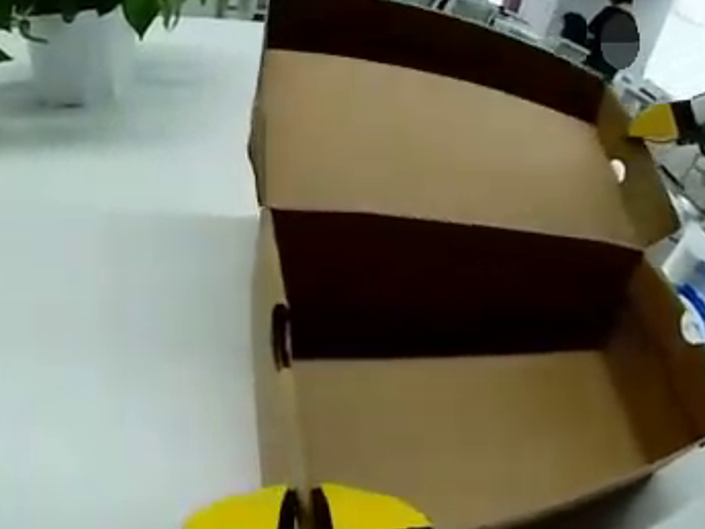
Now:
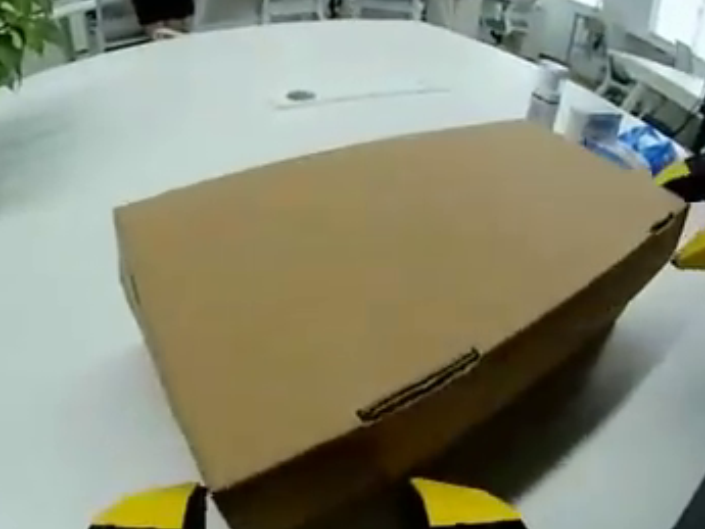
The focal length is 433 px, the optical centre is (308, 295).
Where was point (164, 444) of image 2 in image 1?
[224, 444]
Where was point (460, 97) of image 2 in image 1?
hidden
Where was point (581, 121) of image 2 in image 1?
[689, 264]
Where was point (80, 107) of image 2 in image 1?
[225, 67]
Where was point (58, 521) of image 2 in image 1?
[90, 479]
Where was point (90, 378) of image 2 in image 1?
[169, 351]
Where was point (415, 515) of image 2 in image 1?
on the gripper
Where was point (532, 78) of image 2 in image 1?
hidden
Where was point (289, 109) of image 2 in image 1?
hidden
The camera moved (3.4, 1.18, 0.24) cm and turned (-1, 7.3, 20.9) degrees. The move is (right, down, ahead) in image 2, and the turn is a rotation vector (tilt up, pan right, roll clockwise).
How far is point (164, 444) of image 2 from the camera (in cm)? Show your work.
In image 1: (224, 444)
Lens distortion: too large to triangulate
Estimated depth ≈ 20.5 cm
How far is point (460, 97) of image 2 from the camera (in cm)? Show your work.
In image 1: hidden, so can't triangulate
Estimated depth ≈ 57.5 cm
